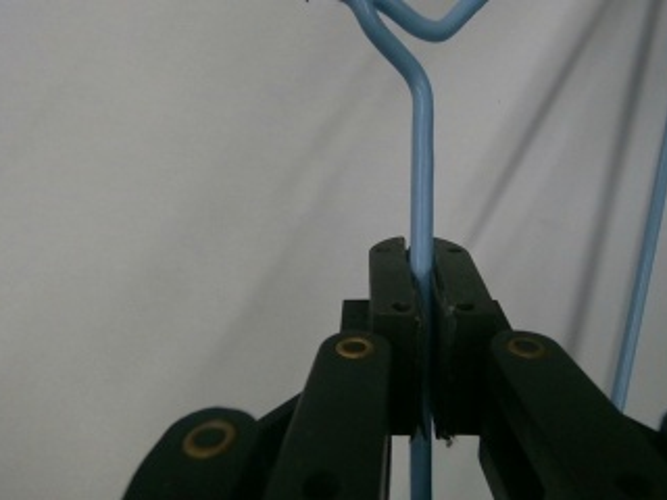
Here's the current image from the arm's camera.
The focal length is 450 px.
Q: Please identify which of the spot at pixel (x=549, y=57) and the spot at pixel (x=15, y=115) is nearest the camera.
A: The spot at pixel (x=549, y=57)
Q: camera to the spot at pixel (x=149, y=415) distance pls
Answer in cm. No need to be exact.
A: 17 cm
Q: What depth would a depth sensor at the camera report for the spot at pixel (x=528, y=132), in cm? No need to be exact.
A: 17 cm
Q: Estimate the distance from the camera to the spot at pixel (x=324, y=167). Answer in cm. No need to be exact.
A: 18 cm
Q: Quick one: depth of the spot at pixel (x=540, y=232), in cm? No need to be exact.
A: 16 cm
